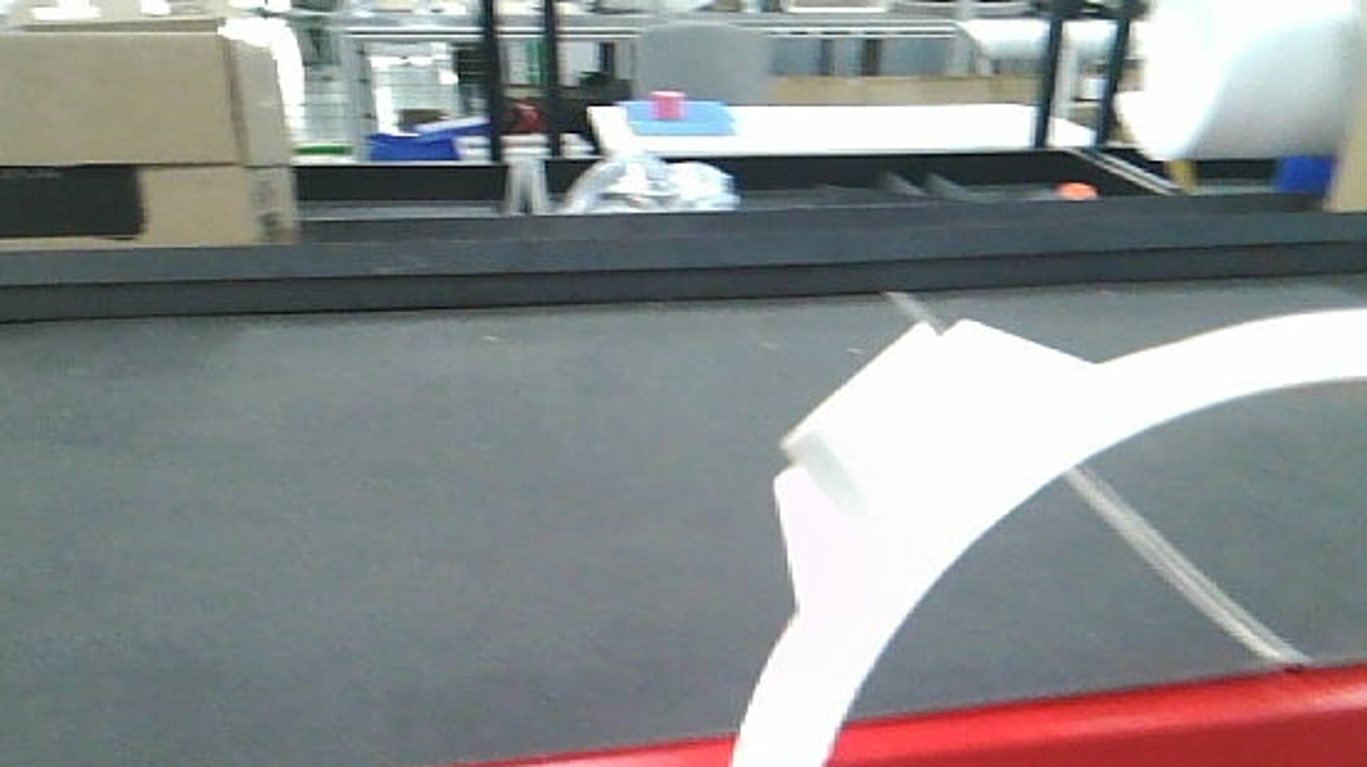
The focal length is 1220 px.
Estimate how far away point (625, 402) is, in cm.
115.5
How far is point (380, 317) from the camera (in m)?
1.373
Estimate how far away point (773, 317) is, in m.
1.393
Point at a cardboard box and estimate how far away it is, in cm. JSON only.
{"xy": [13, 209], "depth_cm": 128.1}
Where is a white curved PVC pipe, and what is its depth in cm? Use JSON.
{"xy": [927, 426], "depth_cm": 25.8}
